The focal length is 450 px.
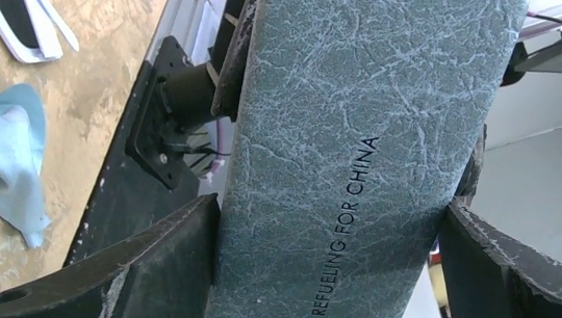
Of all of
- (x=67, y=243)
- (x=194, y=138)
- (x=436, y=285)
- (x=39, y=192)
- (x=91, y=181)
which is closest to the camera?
(x=39, y=192)

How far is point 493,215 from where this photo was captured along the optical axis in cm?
287.4

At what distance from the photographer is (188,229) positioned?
124 millimetres

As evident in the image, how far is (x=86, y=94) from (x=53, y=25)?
0.064m

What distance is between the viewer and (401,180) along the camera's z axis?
0.419ft

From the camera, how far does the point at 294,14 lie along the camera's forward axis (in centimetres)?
10.6

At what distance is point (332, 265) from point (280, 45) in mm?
72

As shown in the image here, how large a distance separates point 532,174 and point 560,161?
0.759ft

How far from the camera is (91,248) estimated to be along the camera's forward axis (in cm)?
35.6

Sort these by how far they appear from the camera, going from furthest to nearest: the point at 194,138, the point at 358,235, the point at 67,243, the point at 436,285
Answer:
1. the point at 436,285
2. the point at 194,138
3. the point at 67,243
4. the point at 358,235

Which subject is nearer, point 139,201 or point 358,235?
point 358,235

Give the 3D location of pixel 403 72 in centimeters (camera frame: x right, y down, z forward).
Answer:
(3.2, -2.3, 11.2)

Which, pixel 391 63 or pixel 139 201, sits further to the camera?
pixel 139 201

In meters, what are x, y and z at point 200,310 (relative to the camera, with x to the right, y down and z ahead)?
(-0.022, 0.042, 0.132)

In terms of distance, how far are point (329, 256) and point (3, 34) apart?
11.88 inches

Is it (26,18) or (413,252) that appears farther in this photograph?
(26,18)

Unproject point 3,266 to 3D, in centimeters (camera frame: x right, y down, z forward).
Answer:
(-16.0, 6.2, 29.3)

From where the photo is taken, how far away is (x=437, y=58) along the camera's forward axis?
0.110 metres

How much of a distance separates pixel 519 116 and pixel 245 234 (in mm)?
3309

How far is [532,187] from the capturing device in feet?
9.500

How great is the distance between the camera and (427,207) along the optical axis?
13.2cm

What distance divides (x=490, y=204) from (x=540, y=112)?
757 millimetres

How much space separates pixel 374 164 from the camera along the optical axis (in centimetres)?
12.6
